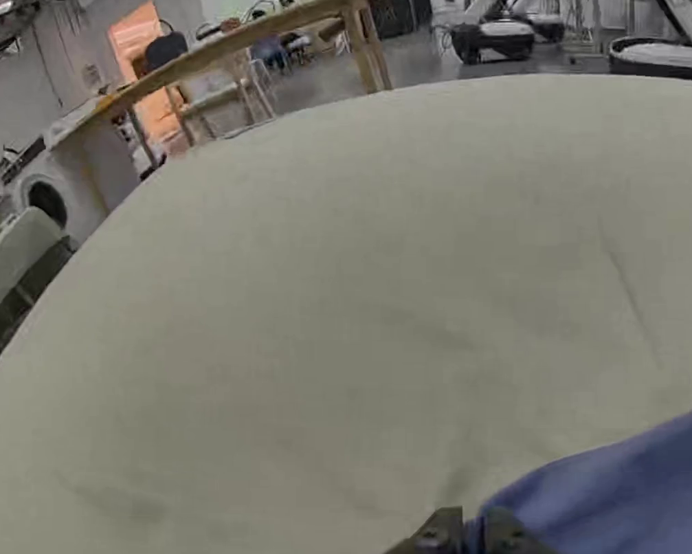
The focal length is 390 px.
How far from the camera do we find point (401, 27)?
6693mm

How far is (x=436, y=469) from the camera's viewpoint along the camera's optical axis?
155 mm

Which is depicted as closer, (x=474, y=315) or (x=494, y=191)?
(x=474, y=315)

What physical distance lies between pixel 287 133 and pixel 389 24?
7.553 metres

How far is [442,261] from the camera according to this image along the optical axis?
271 millimetres

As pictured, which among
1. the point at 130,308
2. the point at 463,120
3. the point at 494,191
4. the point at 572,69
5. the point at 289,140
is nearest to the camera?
the point at 494,191

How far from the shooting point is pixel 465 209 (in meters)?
0.317

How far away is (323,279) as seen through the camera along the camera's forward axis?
0.303 m

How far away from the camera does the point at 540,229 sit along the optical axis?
265mm

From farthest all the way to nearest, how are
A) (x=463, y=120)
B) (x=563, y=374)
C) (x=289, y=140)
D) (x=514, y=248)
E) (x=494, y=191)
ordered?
1. (x=289, y=140)
2. (x=463, y=120)
3. (x=494, y=191)
4. (x=514, y=248)
5. (x=563, y=374)

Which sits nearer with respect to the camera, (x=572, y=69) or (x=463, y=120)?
(x=463, y=120)

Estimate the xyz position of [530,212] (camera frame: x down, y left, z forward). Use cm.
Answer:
(-5.6, -14.4, 28.6)

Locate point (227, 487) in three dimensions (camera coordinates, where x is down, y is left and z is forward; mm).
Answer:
(108, 71, 189)

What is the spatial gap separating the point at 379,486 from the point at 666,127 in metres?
0.532

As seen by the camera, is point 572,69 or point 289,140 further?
point 572,69

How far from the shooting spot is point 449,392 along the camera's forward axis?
18.5 centimetres

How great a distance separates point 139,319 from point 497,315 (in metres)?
0.346

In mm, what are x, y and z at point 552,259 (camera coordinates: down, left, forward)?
(-15, -136, 235)

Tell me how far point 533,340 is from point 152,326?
13.13 inches

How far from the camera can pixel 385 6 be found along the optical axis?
648.3 centimetres

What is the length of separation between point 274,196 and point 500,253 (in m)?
0.311

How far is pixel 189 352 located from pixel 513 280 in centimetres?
24.6

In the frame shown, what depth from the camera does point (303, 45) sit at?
6172 mm
